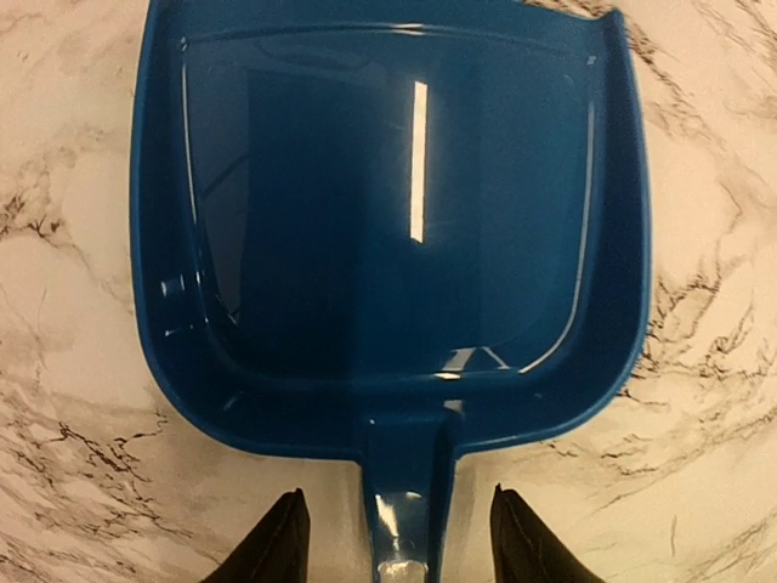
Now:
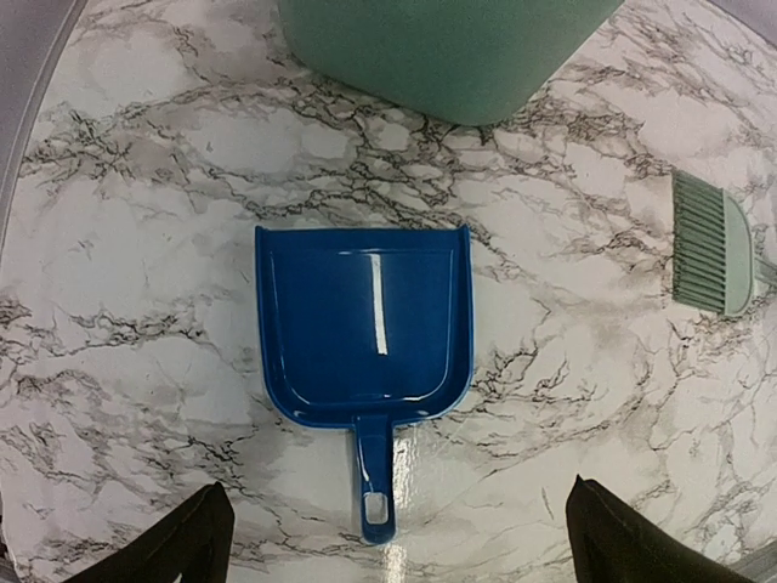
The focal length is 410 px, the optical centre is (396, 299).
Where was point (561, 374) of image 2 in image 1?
[742, 330]
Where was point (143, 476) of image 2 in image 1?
[18, 478]
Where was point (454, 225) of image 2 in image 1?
[589, 12]
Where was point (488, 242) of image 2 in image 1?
[651, 58]
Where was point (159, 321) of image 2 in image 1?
[2, 209]
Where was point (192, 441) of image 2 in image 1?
[66, 432]
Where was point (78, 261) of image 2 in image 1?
out of view
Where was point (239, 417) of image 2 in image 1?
[132, 395]
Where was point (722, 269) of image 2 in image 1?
out of view
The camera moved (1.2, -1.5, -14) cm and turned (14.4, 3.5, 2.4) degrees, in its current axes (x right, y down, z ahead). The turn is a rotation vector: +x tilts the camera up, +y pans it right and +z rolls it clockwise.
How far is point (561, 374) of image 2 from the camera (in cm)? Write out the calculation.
In image 1: (742, 330)
Lens distortion: too large to triangulate
Estimated depth ~ 25.6 cm
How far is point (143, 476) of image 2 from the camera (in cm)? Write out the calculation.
In image 1: (18, 478)
Lens distortion: too large to triangulate
Estimated depth ~ 21.2 cm
